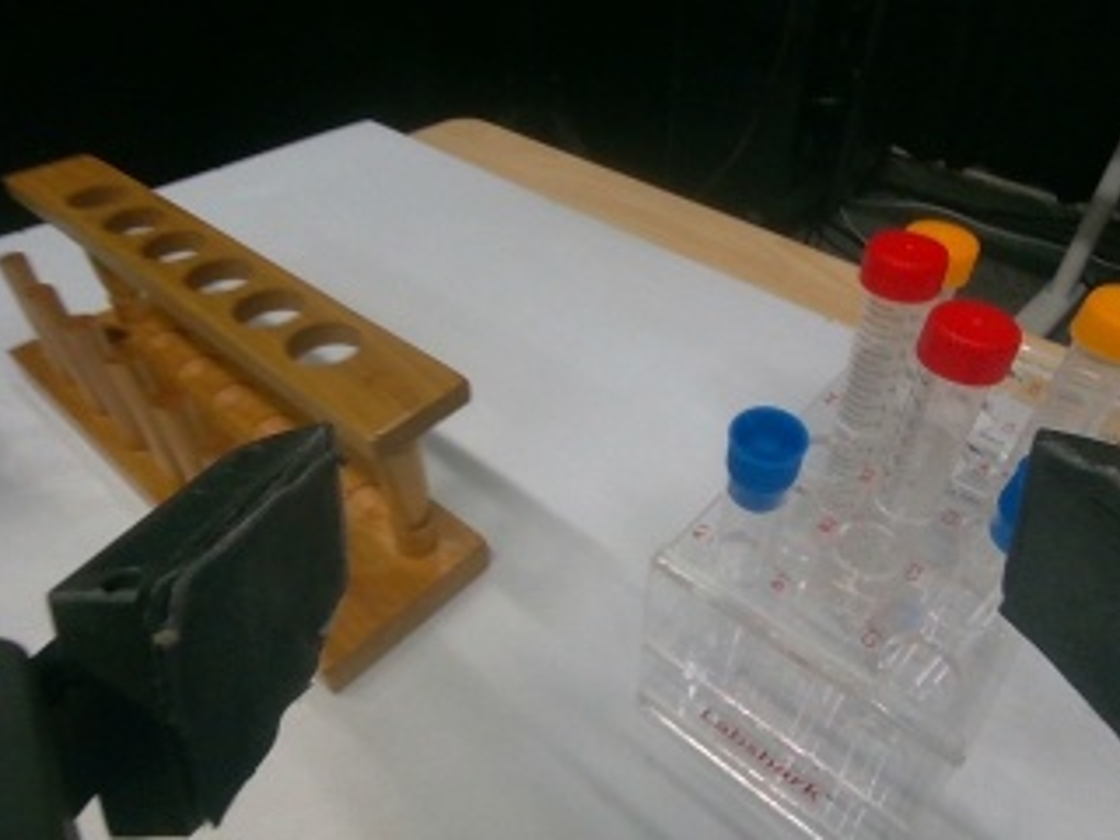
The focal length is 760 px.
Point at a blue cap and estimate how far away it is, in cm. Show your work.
Position in the image: (764, 432)
Endpoints: (768, 407), (768, 509)
Apparent size = 509 − 407 = 102 px
Actual size ≈ 2.2 cm
Distance = focal length × actual size / apparent size = 760 × 2.2 / 102 = 16.4 cm
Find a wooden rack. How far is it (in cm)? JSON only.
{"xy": [208, 372], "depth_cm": 33.2}
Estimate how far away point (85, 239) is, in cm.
28.1
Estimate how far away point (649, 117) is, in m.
1.537
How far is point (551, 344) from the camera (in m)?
0.377
